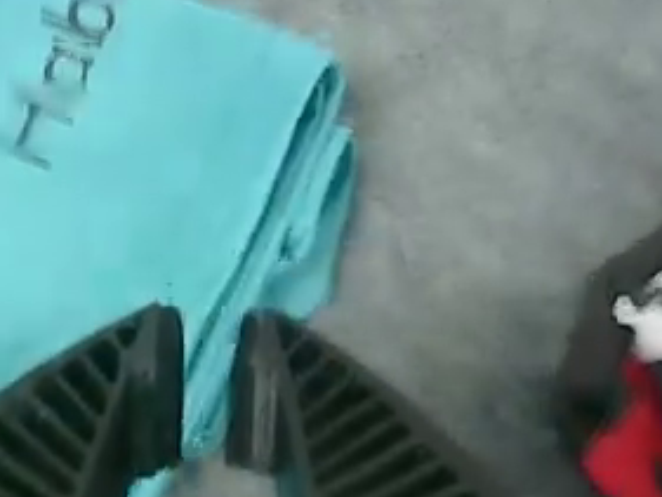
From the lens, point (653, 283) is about 0.28 metres away.
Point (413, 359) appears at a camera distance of 0.30 metres.
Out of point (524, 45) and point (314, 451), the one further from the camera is point (524, 45).
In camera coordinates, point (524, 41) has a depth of 0.34 metres.
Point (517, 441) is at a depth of 0.30 metres.
